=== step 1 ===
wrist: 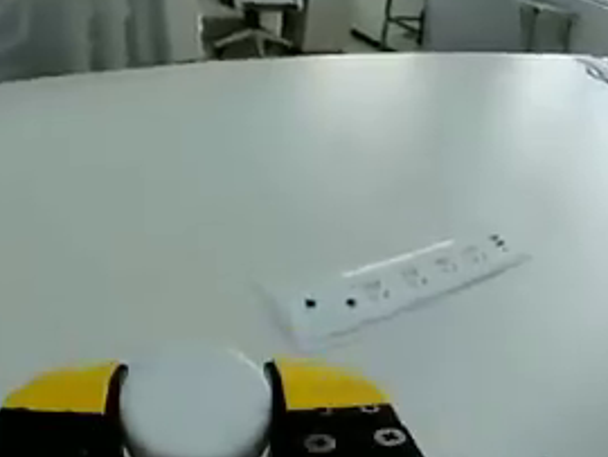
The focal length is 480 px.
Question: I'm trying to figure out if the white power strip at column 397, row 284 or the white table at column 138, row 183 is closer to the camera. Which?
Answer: the white power strip

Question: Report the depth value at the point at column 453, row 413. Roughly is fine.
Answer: approximately 31cm

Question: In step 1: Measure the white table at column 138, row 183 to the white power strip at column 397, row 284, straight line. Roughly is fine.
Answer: approximately 28cm

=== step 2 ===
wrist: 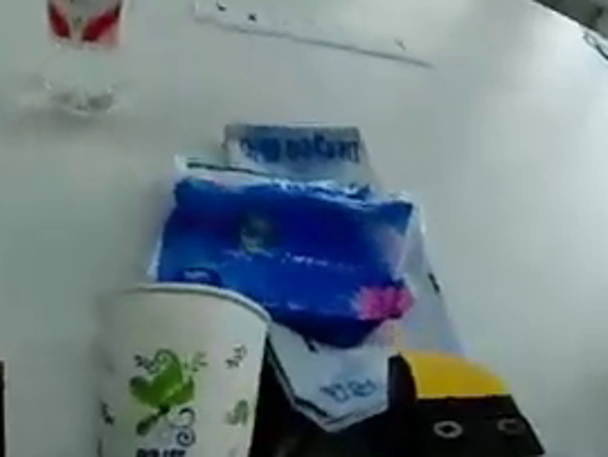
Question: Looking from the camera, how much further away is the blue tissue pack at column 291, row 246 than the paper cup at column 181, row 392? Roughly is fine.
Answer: approximately 9cm

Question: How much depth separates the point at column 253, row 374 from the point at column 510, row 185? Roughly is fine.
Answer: approximately 26cm

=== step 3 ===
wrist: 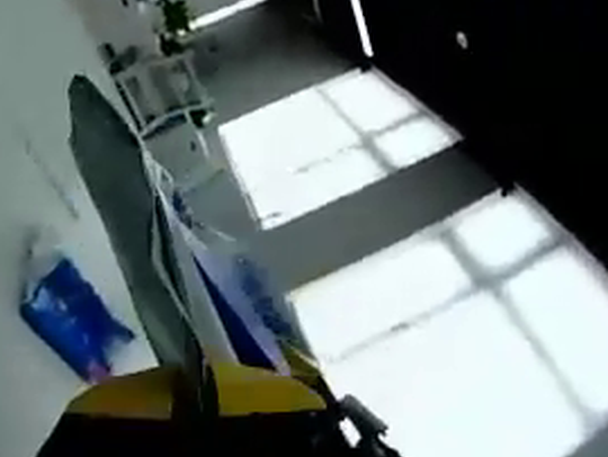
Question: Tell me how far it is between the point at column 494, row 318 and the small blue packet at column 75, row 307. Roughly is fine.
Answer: approximately 266cm

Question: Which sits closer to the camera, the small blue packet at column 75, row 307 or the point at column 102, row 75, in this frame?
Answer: the small blue packet at column 75, row 307

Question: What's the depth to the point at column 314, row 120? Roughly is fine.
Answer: approximately 448cm

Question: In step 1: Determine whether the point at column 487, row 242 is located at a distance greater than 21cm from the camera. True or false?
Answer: true

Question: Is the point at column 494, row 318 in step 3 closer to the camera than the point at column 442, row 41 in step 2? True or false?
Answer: false

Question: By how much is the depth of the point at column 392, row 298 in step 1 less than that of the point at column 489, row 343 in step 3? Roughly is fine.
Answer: 214cm

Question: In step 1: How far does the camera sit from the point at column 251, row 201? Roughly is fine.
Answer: approximately 48cm

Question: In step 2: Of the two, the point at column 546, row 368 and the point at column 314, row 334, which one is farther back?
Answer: the point at column 546, row 368

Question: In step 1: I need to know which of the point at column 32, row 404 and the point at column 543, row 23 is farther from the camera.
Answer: the point at column 543, row 23

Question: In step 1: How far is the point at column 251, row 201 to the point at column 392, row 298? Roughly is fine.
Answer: approximately 17cm

